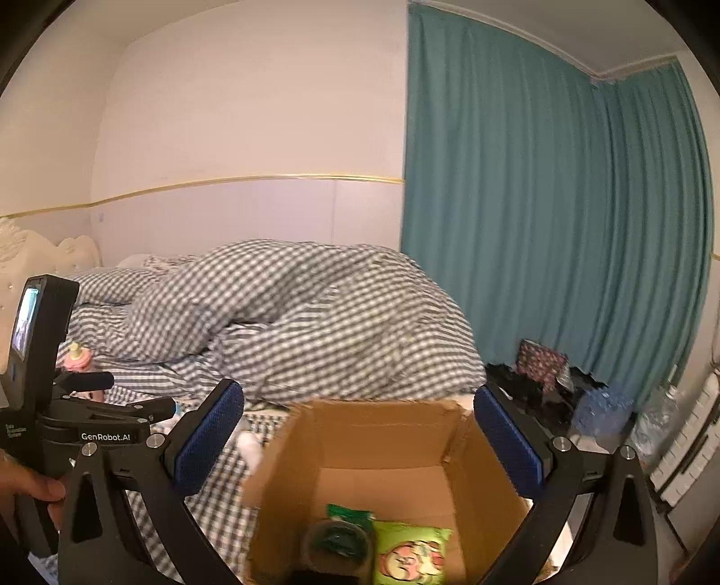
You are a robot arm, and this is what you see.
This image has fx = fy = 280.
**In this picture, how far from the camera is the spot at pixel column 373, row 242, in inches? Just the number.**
53.2

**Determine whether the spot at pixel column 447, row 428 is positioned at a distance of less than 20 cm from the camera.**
No

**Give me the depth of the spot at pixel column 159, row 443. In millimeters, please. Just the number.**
63

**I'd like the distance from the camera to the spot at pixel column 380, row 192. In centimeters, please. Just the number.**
127.9

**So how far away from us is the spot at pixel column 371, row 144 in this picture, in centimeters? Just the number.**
120.6

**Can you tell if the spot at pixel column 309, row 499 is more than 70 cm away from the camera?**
No

